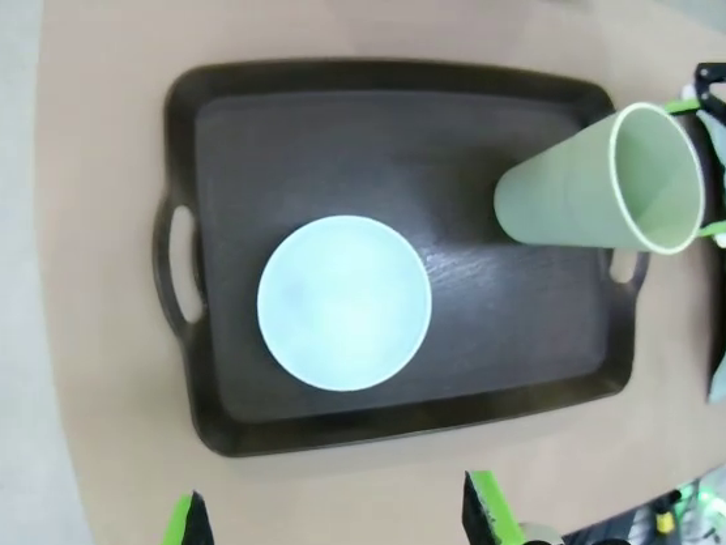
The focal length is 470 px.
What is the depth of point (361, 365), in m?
0.323
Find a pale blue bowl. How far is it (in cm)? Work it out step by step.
Position in the image: (344, 302)
Endpoints: (344, 216), (344, 391)
Span in pixels = 391 − 216 = 175 px
True span ≈ 12.0 cm
Depth = focal length × true span / span in pixels = 470 × 12.0 / 175 = 32.2 cm
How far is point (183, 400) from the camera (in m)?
0.351
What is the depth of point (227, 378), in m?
0.357
